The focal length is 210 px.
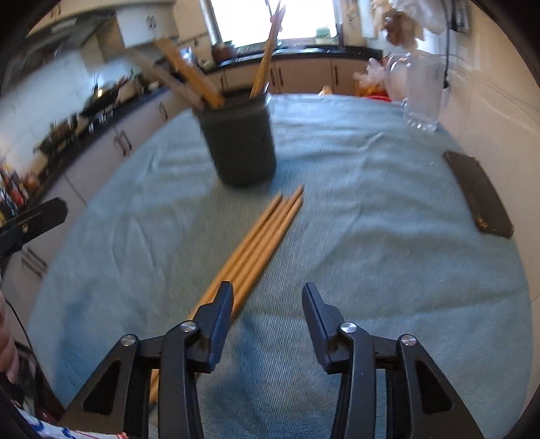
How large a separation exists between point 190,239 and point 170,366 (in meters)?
0.155

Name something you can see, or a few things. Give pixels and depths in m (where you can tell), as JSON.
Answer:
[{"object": "dark flat slab", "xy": [479, 196]}, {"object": "loose chopsticks", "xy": [260, 236], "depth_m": 0.181}, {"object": "dark cup", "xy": [240, 141], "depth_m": 0.186}, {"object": "glass mug", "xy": [422, 98]}]

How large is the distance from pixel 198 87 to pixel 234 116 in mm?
77

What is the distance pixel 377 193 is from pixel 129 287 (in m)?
0.275

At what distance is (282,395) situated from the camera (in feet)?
0.336

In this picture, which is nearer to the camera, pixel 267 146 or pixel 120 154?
pixel 267 146

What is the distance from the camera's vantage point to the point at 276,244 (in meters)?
0.175

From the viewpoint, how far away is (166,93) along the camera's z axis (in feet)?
3.552

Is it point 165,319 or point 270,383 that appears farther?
point 165,319

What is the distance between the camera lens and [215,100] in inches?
7.48

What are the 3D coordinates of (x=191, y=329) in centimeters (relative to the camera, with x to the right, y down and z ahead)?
(-3.0, 3.9, 7.3)

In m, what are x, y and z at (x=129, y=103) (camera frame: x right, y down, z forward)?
(-1.007, -0.952, 1.045)

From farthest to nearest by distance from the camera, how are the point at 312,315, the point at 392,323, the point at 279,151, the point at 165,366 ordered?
the point at 279,151
the point at 392,323
the point at 312,315
the point at 165,366

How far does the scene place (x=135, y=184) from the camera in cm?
29.5

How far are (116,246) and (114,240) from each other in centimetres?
1.5

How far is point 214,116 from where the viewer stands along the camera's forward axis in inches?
6.37

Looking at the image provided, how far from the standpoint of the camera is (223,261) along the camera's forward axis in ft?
0.576

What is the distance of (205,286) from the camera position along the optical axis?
6.42 inches
